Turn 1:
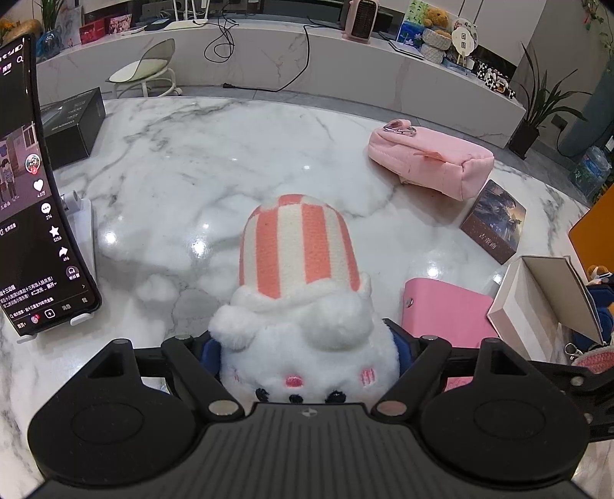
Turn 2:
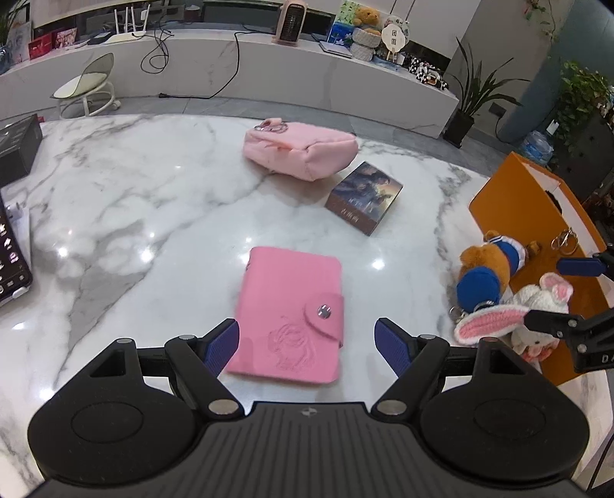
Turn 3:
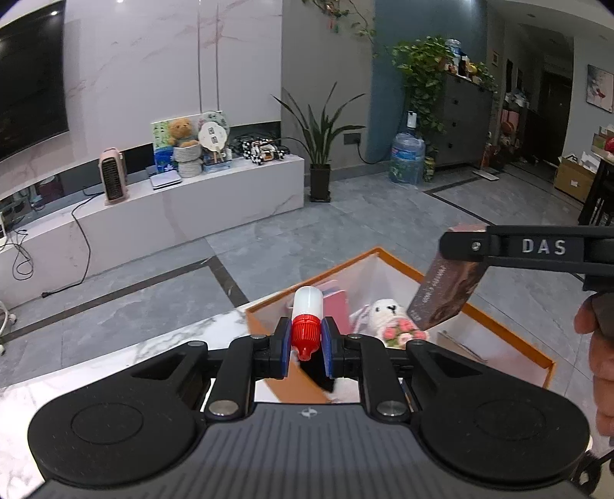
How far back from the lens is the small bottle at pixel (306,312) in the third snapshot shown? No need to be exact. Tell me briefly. About 15 cm from the camera.
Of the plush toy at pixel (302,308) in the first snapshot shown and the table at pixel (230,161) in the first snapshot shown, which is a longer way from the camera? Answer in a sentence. That's the table.
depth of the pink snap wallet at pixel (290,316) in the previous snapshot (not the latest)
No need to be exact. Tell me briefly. Around 20 cm.
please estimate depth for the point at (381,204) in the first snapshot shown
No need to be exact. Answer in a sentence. The depth is 24 cm.
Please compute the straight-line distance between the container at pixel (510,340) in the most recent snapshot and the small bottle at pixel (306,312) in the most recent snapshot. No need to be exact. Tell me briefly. approx 26 cm
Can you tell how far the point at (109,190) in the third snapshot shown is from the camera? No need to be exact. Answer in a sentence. That's 101 cm.
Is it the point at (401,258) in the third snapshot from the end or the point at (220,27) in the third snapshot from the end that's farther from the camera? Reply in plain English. Farther: the point at (220,27) in the third snapshot from the end
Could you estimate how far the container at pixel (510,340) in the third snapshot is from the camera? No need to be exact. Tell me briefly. 26 cm.
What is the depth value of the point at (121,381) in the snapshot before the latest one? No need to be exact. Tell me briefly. Close to 6 cm.
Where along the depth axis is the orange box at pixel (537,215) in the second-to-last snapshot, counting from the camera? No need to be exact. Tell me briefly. Estimated at 27 cm.
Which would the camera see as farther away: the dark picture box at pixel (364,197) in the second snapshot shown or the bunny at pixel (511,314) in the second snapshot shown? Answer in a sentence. The dark picture box sits farther back.
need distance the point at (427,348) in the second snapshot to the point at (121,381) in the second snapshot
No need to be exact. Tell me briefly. Best guess: 10 cm.
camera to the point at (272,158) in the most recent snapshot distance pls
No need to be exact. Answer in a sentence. It's 150 cm away.
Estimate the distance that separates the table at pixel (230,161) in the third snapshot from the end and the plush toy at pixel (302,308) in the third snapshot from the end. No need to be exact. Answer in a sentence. I'd say 19 cm.
